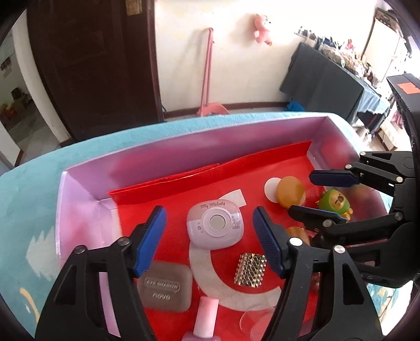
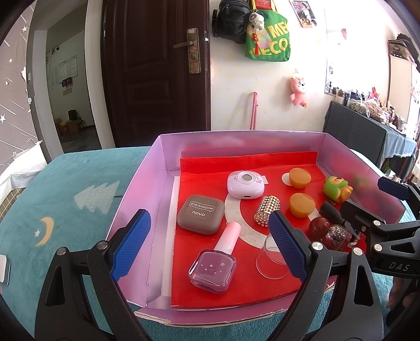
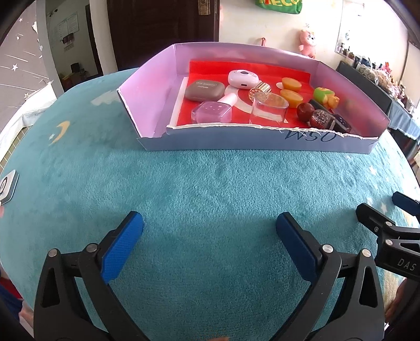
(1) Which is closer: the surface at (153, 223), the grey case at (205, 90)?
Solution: The surface at (153, 223).
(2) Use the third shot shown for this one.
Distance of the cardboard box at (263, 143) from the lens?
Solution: 0.135 m.
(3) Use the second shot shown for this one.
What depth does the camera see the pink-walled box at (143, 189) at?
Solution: 0.163 m.
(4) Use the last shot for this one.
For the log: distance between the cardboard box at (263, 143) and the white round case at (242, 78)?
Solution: 0.143 m.
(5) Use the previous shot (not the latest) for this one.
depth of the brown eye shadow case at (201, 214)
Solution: 0.171 m.
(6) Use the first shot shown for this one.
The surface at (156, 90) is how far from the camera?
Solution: 0.723 m.
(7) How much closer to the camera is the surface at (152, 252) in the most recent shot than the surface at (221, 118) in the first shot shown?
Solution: 0.147 m.
